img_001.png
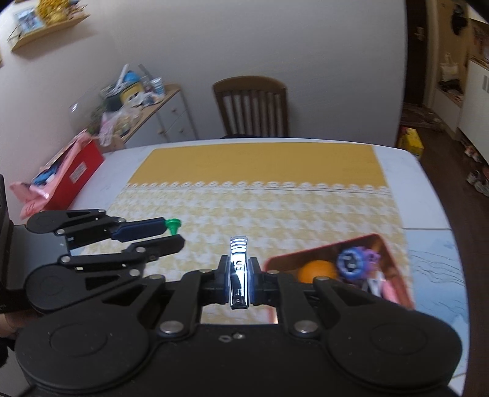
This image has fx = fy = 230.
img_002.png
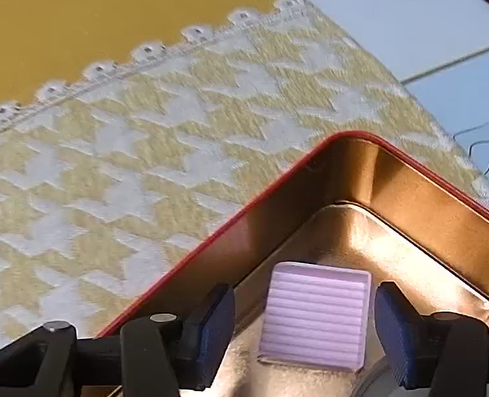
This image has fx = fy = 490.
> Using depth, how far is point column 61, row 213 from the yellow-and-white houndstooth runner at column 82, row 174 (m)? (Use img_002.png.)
I get 0.025 m.
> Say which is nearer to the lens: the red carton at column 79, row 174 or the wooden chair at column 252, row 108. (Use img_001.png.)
The red carton, I think.
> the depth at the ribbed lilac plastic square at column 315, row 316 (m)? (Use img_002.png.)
That's 0.193 m.
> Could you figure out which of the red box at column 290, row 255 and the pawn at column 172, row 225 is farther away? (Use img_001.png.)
The more distant is the red box.
